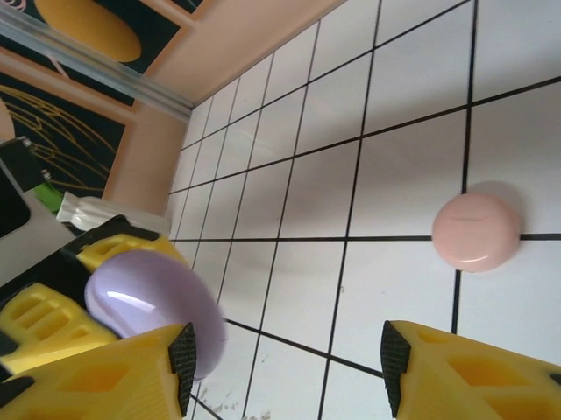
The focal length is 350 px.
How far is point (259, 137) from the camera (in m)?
0.489
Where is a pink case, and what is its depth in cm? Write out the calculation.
Location: (476, 233)
Endpoints: (470, 272), (482, 193)
Size in the image = √((482 − 470)² + (272 − 193)²) = 80 px
Physical size ≈ 4.9 cm
Depth = focal length × physical size ÷ size in the image = 350 × 4.9 ÷ 80 = 21.4 cm
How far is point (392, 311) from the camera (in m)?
0.253
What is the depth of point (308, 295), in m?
0.325
